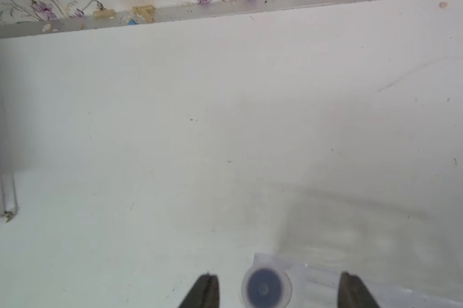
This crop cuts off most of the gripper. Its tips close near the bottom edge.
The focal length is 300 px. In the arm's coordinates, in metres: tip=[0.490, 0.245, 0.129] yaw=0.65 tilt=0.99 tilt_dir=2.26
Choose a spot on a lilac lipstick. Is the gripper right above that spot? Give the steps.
Lilac lipstick: at (266, 290)
Spot straight below the gripper: (277, 292)
Error right in the picture ≈ -0.004 m
Error up in the picture ≈ 0.001 m
Picture right, in the arm's axes = (cos(yaw), sin(yaw)) = (cos(0.65), sin(0.65)) = (0.796, 0.605)
Picture up, in the arm's axes = (-sin(yaw), cos(yaw)) = (-0.605, 0.796)
Move = error right · picture right + error up · picture up = -0.004 · (0.796, 0.605) + 0.001 · (-0.605, 0.796) = (-0.004, -0.002) m
New position = tip + move = (0.490, 0.245) + (-0.004, -0.002) = (0.486, 0.243) m
Distance to move = √((-0.004)² + (-0.002)²) = 0.004 m
Lined up (within 0.02 m)? 0.004 < 0.02, so yes
